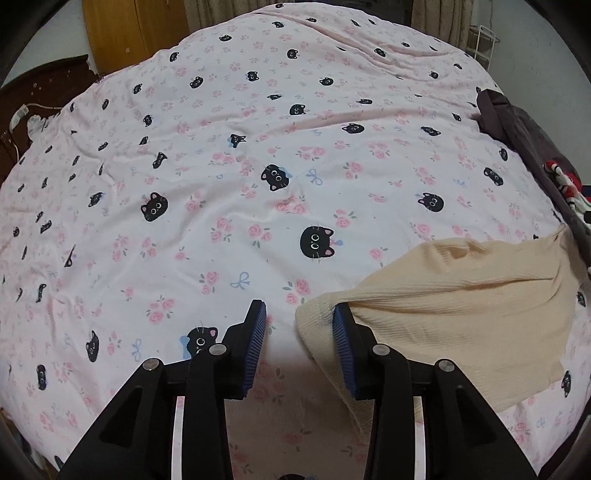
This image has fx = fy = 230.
depth reading for the pink cat-print bedsheet at (259, 207) (inches)	8.2
the point at (231, 240) camera range (inches)	7.5
the beige ribbed garment at (454, 306) distance from viewpoint (inches)	4.8
